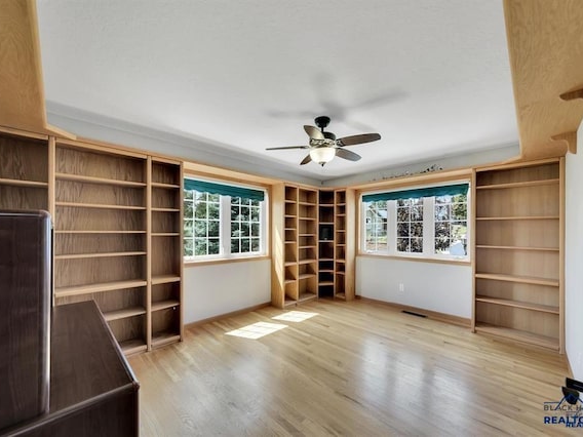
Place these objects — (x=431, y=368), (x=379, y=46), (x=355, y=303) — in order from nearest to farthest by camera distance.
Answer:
(x=379, y=46) → (x=431, y=368) → (x=355, y=303)

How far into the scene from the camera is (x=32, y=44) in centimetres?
119

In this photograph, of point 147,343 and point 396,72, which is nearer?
point 396,72

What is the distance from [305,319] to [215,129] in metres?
2.86

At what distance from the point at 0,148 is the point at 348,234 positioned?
4.52 meters

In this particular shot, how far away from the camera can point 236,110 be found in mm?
2433

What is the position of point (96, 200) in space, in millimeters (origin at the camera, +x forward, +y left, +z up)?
(2798, 2032, 187)

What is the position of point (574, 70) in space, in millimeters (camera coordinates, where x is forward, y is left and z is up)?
(1244, -1365, 715)

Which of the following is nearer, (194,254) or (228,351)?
(228,351)

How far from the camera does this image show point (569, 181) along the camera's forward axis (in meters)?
2.57

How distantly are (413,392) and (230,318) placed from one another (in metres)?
2.63

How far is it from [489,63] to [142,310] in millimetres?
3756

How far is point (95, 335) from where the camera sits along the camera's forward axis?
102cm

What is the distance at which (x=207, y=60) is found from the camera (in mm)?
1735

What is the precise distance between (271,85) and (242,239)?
9.27 ft

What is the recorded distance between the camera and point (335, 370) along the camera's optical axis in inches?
97.8

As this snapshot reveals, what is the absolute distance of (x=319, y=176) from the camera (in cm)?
541

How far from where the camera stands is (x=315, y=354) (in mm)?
2813

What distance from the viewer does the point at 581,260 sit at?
2.01 metres

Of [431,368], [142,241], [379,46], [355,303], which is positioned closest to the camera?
[379,46]

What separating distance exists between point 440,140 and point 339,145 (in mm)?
1512

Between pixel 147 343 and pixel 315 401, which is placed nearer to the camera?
pixel 315 401

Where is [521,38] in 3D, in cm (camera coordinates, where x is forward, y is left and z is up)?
(106, -94, 73)
